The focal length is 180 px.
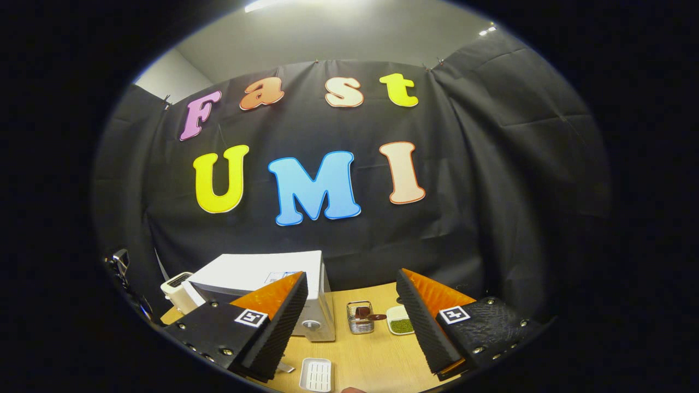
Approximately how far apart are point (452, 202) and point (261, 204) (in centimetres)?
83.8

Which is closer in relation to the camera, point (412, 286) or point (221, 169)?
point (412, 286)

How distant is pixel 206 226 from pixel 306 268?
0.536m

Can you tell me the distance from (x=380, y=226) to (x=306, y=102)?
701mm

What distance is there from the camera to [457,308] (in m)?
0.064

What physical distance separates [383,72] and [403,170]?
67.0 cm

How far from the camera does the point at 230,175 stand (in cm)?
58.8

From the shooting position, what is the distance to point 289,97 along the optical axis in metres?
0.634

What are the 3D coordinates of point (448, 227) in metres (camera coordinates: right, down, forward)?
(0.454, 0.144, 0.717)

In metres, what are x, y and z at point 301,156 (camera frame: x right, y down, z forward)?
(-0.196, -0.196, 0.659)

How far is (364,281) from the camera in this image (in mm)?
683

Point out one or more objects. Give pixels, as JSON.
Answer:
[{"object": "bench", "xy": [377, 355]}]

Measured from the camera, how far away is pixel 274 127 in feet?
2.065

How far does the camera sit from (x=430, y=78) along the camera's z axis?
28.95 inches

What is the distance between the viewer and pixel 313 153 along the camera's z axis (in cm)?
66.9

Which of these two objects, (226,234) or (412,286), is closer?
(412,286)

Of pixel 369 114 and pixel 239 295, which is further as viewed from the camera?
pixel 369 114

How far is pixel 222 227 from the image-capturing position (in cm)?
59.3
